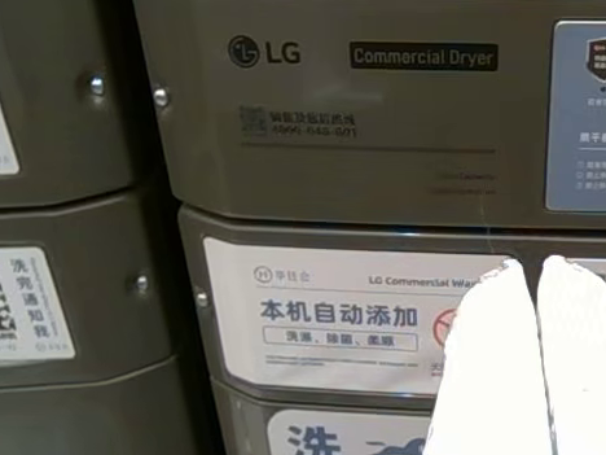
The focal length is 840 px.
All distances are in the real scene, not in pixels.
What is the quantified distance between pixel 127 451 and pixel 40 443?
60 millimetres

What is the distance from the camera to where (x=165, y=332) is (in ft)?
2.040

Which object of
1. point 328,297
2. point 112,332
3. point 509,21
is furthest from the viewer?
point 112,332

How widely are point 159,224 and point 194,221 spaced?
0.196 ft

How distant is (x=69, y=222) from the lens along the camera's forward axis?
564 mm

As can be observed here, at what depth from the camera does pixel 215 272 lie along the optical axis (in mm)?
548

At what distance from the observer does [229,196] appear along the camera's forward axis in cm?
51.2

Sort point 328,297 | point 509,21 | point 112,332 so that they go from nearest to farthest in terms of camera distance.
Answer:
point 509,21
point 328,297
point 112,332

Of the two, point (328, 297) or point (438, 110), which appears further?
point (328, 297)

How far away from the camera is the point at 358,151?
1.559ft

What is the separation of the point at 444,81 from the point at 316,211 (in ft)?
0.358

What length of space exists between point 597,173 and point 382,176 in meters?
0.119

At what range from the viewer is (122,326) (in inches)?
23.80

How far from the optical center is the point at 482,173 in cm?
46.2

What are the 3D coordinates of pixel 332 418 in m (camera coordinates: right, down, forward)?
(0.020, 0.128, 0.568)

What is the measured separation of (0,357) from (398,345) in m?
0.274

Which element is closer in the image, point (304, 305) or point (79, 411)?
point (304, 305)

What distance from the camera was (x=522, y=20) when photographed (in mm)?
421

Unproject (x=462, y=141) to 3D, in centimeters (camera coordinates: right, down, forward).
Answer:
(8.6, -4.6, 45.6)

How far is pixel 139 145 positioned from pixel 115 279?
0.091m

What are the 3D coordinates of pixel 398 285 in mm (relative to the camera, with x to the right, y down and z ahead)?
(57, 35, 508)

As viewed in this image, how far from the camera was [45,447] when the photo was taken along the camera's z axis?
2.118 ft
